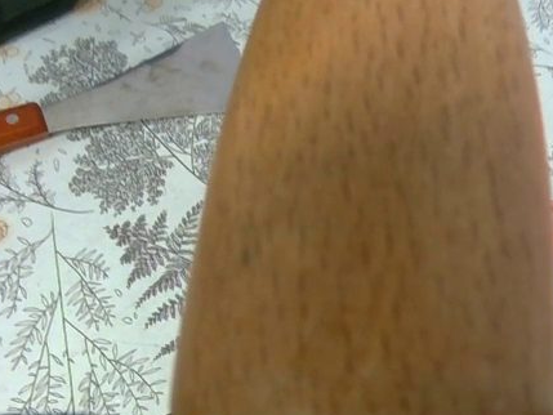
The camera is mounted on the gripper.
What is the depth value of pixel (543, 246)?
Around 60 millimetres
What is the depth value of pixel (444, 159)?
Around 61 millimetres
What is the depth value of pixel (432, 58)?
Around 65 millimetres
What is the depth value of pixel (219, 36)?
Around 395 millimetres
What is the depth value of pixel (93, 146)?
Around 357 millimetres
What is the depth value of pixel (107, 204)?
Around 334 millimetres
